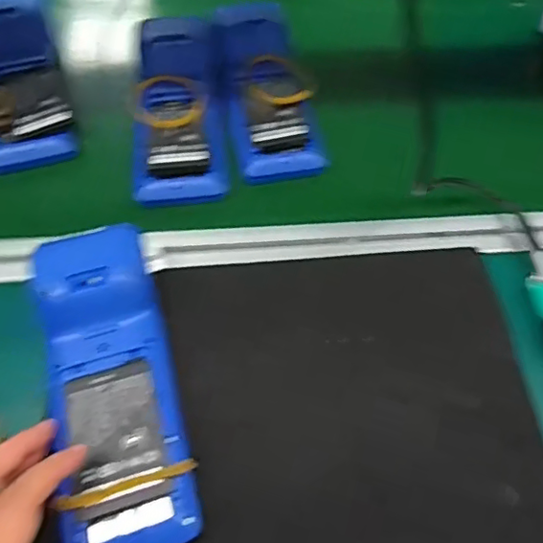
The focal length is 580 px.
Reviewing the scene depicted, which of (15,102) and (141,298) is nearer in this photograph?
(141,298)

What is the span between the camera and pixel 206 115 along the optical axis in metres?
0.578

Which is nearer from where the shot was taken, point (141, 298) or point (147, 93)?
point (141, 298)

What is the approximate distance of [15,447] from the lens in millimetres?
375

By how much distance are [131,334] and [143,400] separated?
4.8 cm

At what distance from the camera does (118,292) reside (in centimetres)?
42.9

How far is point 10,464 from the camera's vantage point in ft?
1.206

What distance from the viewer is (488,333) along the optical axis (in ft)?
1.554

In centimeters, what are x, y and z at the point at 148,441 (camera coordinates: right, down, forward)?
(-7.8, 10.8, 39.7)

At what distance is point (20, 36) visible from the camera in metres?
0.610

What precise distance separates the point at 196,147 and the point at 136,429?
0.251 m

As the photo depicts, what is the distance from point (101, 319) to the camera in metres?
0.429

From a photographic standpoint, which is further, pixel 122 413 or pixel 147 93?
pixel 147 93

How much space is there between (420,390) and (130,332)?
0.785ft

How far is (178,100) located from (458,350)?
1.172 ft

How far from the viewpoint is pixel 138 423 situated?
1.330 feet

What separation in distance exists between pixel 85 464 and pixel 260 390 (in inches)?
6.15

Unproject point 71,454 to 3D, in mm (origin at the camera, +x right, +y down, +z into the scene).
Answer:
(-117, 105, 364)

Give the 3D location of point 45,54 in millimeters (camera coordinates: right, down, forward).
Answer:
(-241, -234, 618)

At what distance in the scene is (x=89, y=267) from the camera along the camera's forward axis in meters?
0.425

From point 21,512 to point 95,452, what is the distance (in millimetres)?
65
